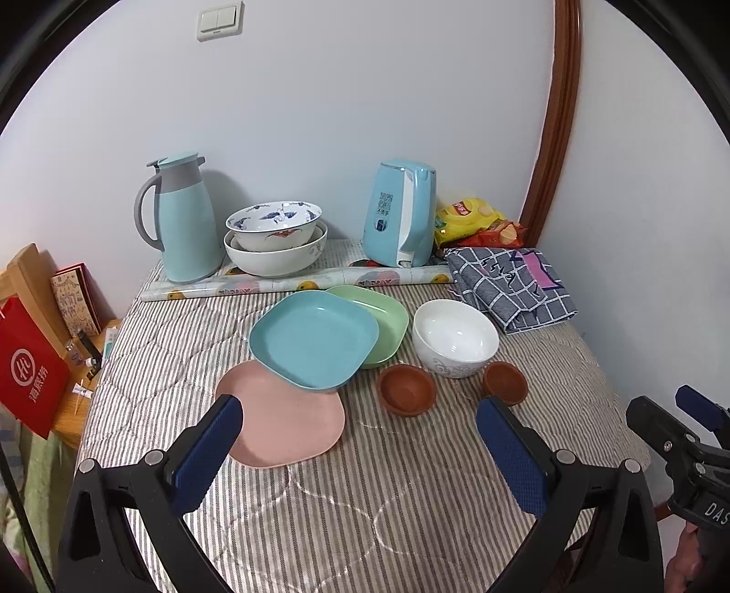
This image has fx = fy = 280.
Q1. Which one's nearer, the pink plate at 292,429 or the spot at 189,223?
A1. The pink plate at 292,429 is the nearer one.

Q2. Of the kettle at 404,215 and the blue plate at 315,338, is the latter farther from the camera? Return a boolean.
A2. false

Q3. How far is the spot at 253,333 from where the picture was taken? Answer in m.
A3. Close to 0.326 meters.

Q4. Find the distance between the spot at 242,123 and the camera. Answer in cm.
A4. Maybe 41.7 centimeters.

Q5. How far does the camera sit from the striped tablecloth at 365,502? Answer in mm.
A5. 243 millimeters.

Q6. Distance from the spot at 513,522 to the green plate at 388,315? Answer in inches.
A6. ~13.5 inches

